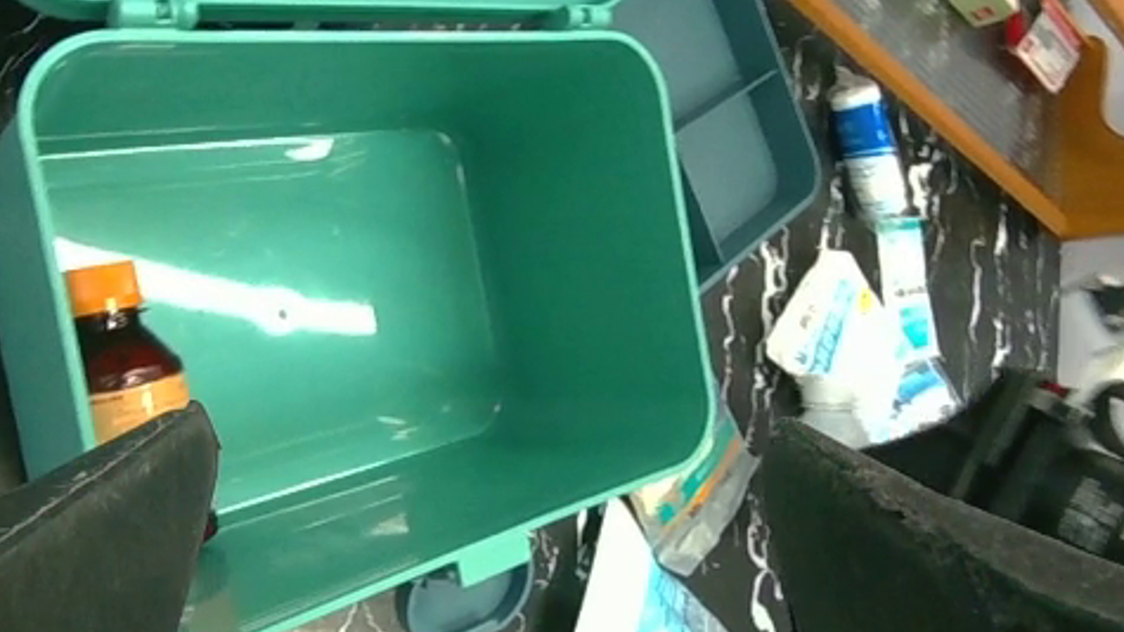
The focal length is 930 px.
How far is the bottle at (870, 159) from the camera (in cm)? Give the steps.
Physical span ≈ 9.2 cm
Edge pixels: (851, 79), (885, 217)
Span in pixels = √((885 − 851)² + (217 − 79)²) = 142 px
Distance = focal length × physical span / span in pixels = 930 × 9.2 / 142 = 60.3 cm
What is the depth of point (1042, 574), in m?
0.08
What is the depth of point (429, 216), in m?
0.42
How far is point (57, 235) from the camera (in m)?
0.33
